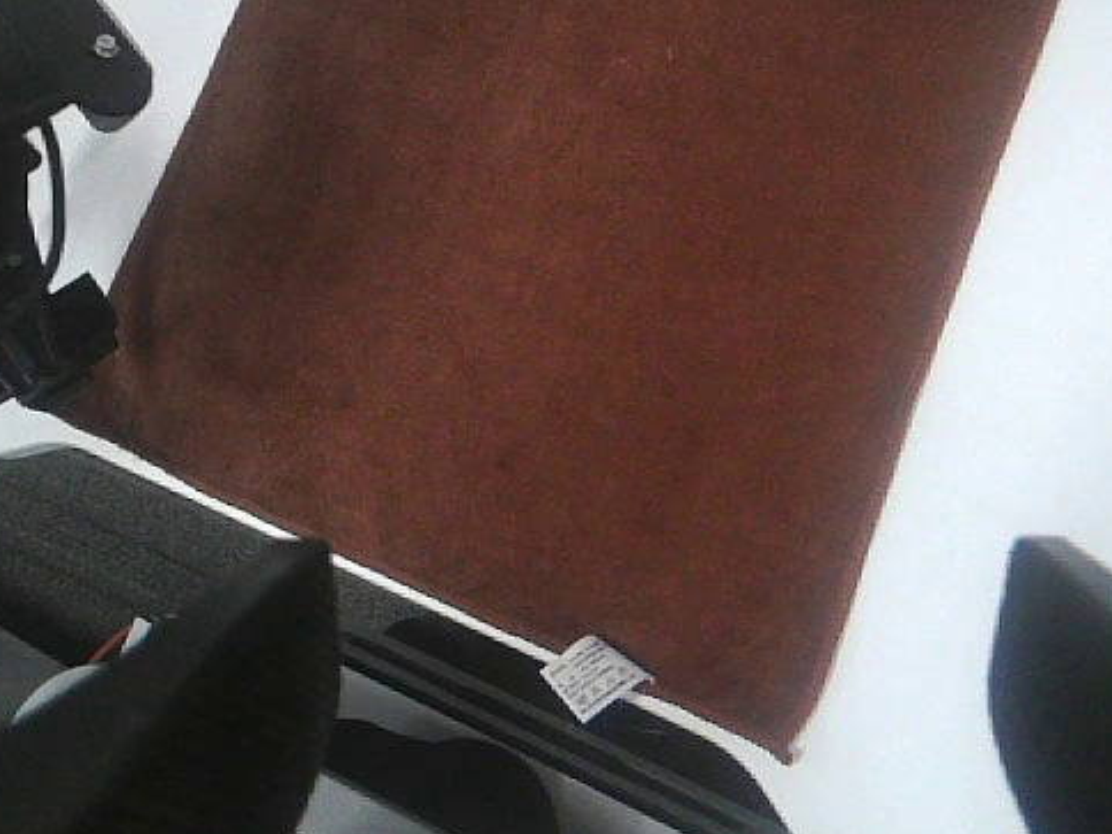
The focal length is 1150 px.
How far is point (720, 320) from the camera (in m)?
0.446
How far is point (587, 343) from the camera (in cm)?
45.8
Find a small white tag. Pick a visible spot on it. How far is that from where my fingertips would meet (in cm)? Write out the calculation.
Where the fingertips would meet: pixel (666, 624), depth ~ 12.0 cm
Small white tag: pixel (593, 674), depth ~ 42.1 cm
Ahead = object depth - fingertip depth = 42.1 - 12.0 = 30.1 cm
Right of the fingertips ~ -2.6 cm
Down from the fingertips ~ 9.6 cm
Straight-line distance = sqrt(ahead**2 + right**2 + down**2) = sqrt(30.1**2 + (-2.6)**2 + 9.6**2) = 31.7 cm
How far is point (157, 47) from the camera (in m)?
0.531
